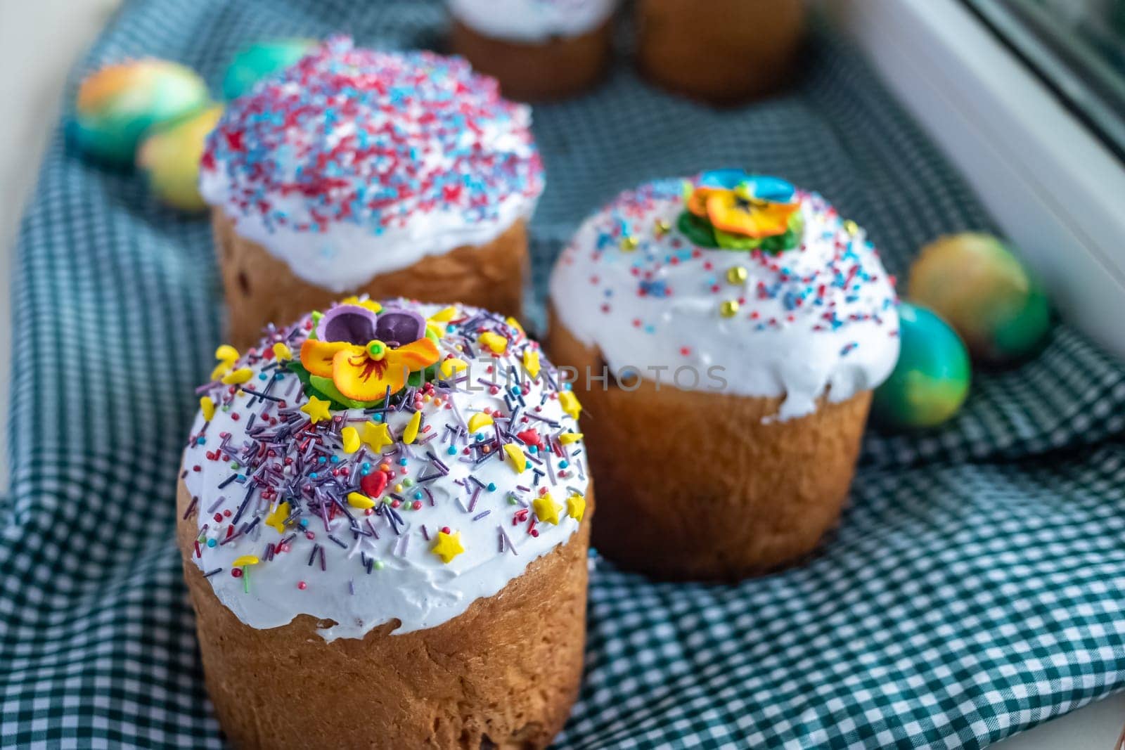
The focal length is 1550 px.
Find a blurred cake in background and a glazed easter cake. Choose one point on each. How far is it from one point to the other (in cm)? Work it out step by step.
Blurred cake in background: at (369, 187), depth ≈ 49.4 cm
Glazed easter cake: at (723, 365), depth ≈ 45.8 cm
Difference in the image plane ≈ 12.3 cm
Depth difference = 49.4 - 45.8 = 3.6 cm
Total distance = √(difference in the image plane² + depth difference²) = √(12.3² + 3.6²) = 12.8 cm
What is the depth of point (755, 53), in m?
0.706
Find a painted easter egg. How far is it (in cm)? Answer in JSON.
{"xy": [132, 106], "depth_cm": 65.7}
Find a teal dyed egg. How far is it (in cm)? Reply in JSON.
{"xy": [982, 296], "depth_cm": 54.2}
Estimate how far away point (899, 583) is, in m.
0.489
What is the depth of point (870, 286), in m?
0.482
